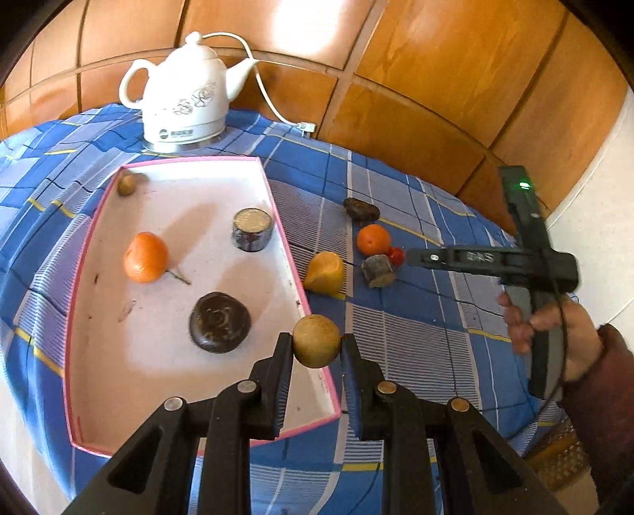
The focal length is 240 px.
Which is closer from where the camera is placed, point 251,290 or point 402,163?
point 251,290

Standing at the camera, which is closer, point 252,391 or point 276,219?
point 252,391

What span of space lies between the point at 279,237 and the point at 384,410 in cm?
17.9

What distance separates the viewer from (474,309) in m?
0.307

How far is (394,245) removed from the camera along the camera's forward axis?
325 millimetres

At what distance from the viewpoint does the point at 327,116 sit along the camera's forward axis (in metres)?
0.447

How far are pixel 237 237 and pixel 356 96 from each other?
0.416m

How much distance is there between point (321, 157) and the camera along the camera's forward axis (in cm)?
41.0

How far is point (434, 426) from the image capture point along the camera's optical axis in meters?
0.063

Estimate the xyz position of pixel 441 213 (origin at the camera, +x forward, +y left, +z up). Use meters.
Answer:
(0.449, -0.265, 0.132)

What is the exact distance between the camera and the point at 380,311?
9.71 inches

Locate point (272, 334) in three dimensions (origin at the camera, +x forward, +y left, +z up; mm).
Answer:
(190, 34, -47)

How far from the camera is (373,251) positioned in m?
0.271

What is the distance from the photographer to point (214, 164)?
268mm

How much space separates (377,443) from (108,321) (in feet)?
0.802

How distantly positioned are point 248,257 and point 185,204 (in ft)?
0.352

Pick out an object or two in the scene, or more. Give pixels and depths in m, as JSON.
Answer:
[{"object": "pink-edged white tray", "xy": [281, 240], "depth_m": 0.217}, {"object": "dark round fruit", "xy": [220, 327], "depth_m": 0.155}, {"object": "blue checked tablecloth", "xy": [416, 329], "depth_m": 0.248}, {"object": "white electric kettle", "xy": [186, 95], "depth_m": 0.239}, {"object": "small round tan fruit", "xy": [316, 341], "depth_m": 0.110}]
